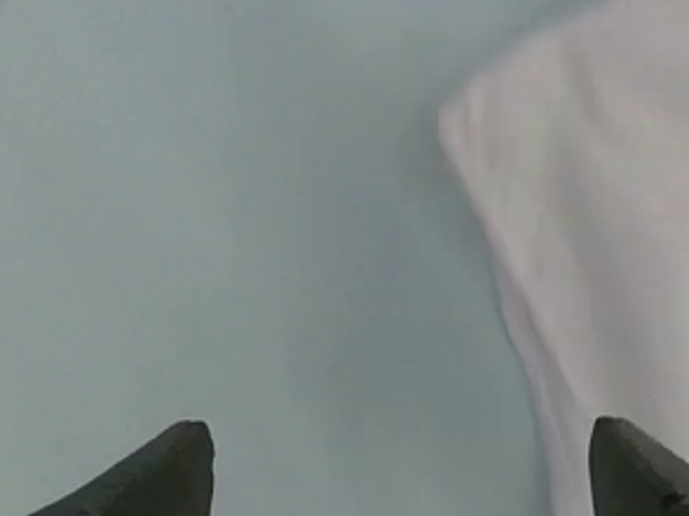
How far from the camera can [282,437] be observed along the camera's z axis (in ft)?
0.906

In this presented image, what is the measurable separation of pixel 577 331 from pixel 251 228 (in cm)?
10.4

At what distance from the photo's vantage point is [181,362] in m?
0.295

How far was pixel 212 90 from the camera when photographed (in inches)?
11.15

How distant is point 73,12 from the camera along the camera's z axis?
309mm

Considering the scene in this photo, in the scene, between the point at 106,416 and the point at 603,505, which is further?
the point at 106,416

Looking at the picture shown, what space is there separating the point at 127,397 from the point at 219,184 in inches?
3.16

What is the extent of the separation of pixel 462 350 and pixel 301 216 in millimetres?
62

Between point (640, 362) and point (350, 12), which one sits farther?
point (350, 12)

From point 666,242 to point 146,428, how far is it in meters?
0.178

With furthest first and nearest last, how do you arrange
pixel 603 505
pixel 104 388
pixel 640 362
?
pixel 104 388 → pixel 640 362 → pixel 603 505

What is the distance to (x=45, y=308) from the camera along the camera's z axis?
1.062 feet

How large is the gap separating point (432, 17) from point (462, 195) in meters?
0.047

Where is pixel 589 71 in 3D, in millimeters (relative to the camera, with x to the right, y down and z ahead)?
(60, -46, 225)

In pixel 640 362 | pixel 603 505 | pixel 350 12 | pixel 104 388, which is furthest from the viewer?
pixel 104 388

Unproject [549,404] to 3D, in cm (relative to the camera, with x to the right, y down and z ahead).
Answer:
(5.3, 3.8, 23.2)

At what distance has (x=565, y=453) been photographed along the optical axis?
23.0cm

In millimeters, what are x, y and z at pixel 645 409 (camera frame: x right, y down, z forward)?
(74, 37, 219)

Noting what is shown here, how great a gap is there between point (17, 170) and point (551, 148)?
190 millimetres

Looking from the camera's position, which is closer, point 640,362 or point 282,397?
point 640,362

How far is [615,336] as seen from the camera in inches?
8.76

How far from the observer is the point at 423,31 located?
247 millimetres

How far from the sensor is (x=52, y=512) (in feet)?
0.342
